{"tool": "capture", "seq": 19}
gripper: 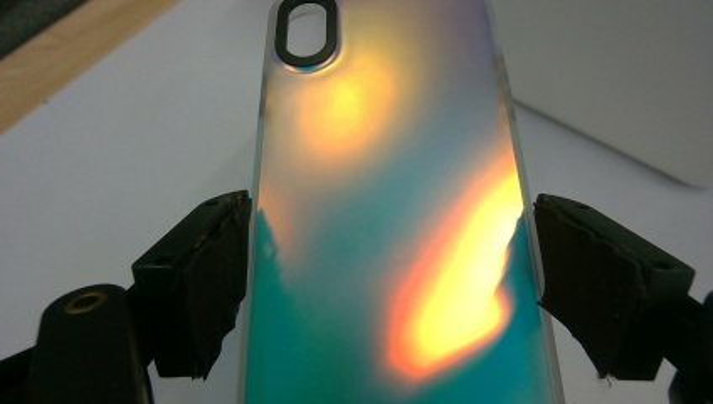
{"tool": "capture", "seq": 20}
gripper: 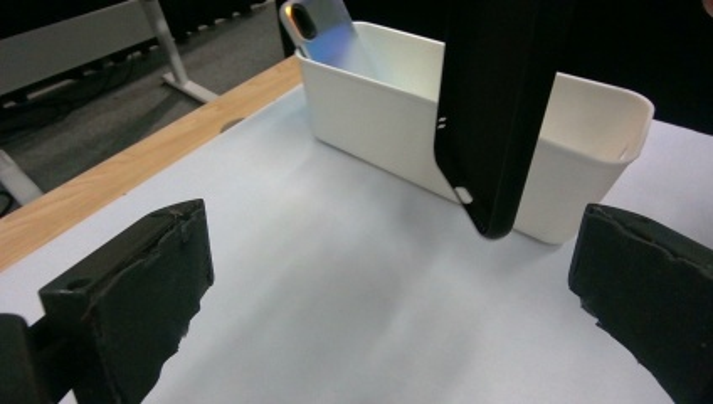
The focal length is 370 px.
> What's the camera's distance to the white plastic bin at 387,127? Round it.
It's 12 in away.
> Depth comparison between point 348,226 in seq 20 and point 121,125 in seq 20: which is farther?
point 121,125 in seq 20
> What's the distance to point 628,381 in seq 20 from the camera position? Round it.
Looks like 9 in.
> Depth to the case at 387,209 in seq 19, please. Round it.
The depth is 3 in.
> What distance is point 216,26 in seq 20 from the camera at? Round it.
Close to 89 in.
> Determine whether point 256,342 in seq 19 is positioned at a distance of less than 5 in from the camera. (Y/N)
Y
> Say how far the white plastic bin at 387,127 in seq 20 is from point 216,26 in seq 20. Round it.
The distance is about 94 in.
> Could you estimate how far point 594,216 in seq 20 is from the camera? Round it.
It's 3 in away.
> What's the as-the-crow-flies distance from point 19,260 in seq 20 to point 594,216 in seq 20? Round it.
It's about 17 in.
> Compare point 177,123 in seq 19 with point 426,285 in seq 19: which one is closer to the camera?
Should be point 426,285 in seq 19.
